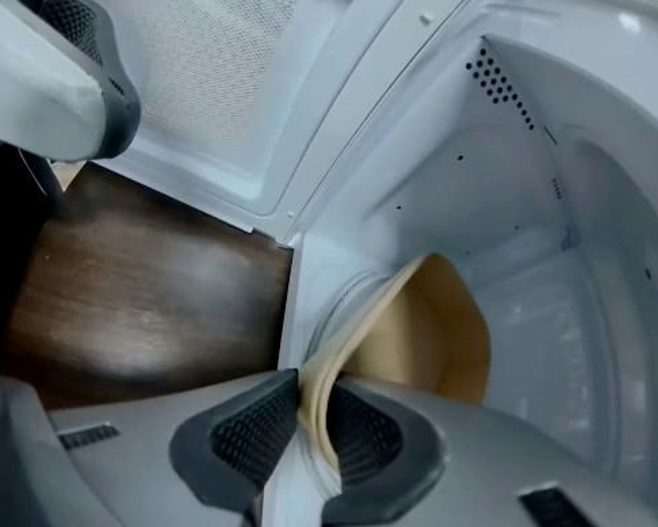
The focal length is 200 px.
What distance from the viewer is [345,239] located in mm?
187

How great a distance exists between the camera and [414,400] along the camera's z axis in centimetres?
6.7

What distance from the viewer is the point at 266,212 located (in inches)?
6.80

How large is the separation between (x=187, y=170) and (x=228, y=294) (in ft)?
0.373

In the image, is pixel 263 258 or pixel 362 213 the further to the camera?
pixel 263 258

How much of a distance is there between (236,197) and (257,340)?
12.6cm

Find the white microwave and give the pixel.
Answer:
(615, 268)

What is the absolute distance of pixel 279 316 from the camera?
184mm

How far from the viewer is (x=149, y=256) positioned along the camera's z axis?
144 mm

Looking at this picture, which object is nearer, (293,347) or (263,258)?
(293,347)

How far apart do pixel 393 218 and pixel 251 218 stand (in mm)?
133

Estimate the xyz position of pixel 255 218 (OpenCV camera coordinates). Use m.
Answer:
(-0.068, -0.042, 0.182)

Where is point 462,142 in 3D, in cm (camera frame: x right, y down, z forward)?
(9.0, -8.1, 11.5)

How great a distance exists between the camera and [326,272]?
0.584 ft

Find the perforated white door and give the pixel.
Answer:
(237,52)

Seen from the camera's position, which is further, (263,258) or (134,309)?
(263,258)

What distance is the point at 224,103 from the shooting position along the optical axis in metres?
0.109

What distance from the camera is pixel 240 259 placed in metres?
0.187

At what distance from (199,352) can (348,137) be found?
7.33 inches
